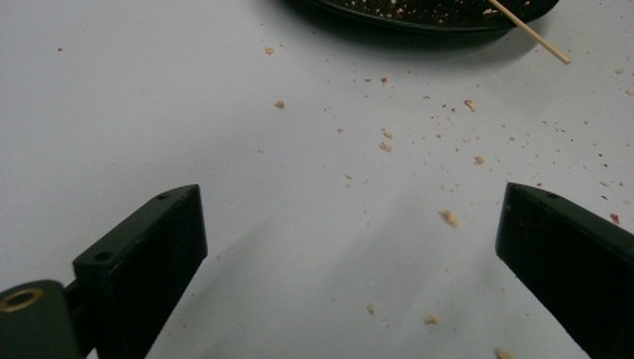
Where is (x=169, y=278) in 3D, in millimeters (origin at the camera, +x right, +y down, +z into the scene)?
(-33, 22, 73)

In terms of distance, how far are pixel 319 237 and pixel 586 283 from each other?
0.259 ft

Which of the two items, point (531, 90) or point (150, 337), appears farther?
point (531, 90)

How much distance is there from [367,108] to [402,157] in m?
0.03

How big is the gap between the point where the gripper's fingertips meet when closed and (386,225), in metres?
0.03

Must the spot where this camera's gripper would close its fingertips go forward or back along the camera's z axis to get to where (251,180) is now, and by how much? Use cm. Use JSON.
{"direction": "forward", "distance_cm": 2.0}

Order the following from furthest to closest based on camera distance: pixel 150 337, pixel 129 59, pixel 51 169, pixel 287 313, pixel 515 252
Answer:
pixel 129 59 > pixel 51 169 > pixel 287 313 > pixel 515 252 > pixel 150 337

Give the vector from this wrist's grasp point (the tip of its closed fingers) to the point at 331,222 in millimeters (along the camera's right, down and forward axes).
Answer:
(-4, 9, 13)

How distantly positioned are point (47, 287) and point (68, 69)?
5.94 inches

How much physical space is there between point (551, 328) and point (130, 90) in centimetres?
20.0

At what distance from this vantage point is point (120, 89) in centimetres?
15.6

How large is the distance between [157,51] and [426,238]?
16.4 cm

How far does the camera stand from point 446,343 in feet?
0.35

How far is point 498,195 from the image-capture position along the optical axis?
139mm

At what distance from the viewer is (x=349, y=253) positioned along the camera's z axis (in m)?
0.12

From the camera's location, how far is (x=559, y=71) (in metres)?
0.19

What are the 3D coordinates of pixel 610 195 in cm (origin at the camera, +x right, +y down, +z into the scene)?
(13.0, 0.7, 14.3)

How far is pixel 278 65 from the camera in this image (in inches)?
6.87

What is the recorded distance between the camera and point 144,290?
0.06 m

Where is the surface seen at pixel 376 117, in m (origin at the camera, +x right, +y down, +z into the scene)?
(0.029, -0.030, 0.159)

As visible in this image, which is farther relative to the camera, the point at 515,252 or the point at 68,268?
the point at 68,268

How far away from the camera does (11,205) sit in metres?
0.12

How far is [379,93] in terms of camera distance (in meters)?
0.17

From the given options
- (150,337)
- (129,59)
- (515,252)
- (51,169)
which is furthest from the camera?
(129,59)

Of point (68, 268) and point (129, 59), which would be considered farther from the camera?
point (129, 59)

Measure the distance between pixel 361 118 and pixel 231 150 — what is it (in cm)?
6.3

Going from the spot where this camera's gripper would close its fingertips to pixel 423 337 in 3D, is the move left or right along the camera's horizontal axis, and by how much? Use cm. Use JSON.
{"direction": "right", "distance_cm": 2.6}
